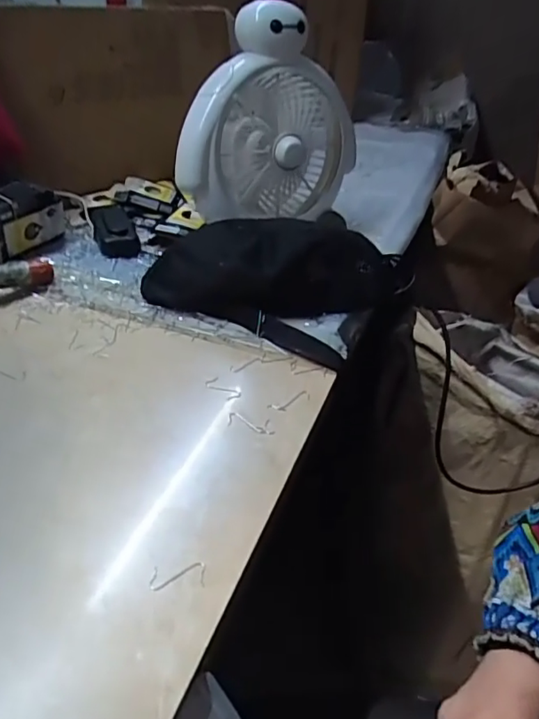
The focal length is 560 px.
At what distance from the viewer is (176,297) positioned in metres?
0.606

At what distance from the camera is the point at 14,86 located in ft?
2.571

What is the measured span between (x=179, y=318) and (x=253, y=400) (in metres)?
0.153

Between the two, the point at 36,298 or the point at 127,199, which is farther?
the point at 127,199

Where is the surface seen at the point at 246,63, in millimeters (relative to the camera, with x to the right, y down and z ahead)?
(-26, -342, 641)

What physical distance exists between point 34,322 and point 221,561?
34.7 centimetres

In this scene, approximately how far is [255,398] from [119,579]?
0.656 feet

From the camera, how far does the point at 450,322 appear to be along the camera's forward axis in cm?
90.1

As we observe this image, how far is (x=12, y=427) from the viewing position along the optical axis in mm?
448

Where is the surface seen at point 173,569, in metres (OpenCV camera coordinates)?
(-0.062, 0.136, 0.359)

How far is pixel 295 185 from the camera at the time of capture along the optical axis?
0.806m

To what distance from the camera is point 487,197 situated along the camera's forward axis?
1097 mm

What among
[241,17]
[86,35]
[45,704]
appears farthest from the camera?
[86,35]

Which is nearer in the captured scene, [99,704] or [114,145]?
[99,704]

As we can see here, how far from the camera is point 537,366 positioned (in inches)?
36.48

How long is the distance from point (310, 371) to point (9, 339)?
0.300 metres

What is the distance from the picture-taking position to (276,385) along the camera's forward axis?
51.8cm

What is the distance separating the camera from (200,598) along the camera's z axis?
0.346 metres

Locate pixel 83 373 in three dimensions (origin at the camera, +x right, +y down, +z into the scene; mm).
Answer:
(-171, 13, 512)

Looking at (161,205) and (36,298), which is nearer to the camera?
(36,298)

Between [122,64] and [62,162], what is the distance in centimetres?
24.9

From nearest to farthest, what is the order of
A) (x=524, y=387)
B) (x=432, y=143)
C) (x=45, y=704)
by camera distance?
(x=45, y=704) → (x=524, y=387) → (x=432, y=143)

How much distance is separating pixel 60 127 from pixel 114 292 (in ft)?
1.387
